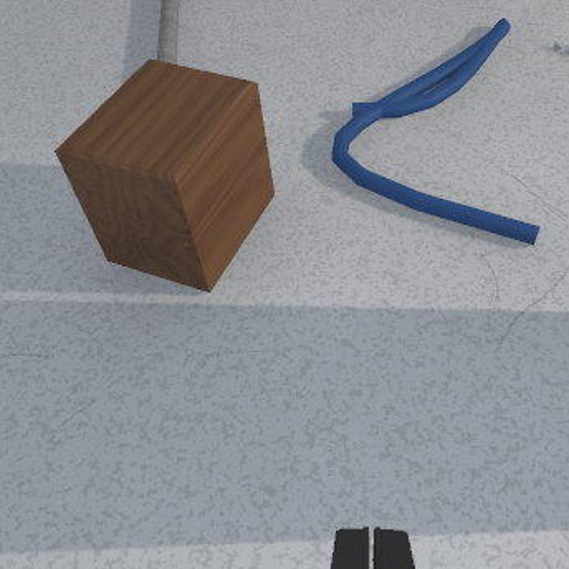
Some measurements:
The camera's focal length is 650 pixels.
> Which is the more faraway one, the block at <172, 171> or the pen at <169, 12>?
The pen is more distant.
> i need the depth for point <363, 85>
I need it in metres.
About 0.267 metres from the camera.
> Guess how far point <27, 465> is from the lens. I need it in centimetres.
It's about 17.6 centimetres away.
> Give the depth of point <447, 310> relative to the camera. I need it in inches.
I'd estimate 7.6 inches.
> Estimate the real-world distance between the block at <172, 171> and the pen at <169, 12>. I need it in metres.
I get 0.164 metres.
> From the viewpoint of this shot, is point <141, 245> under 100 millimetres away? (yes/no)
no
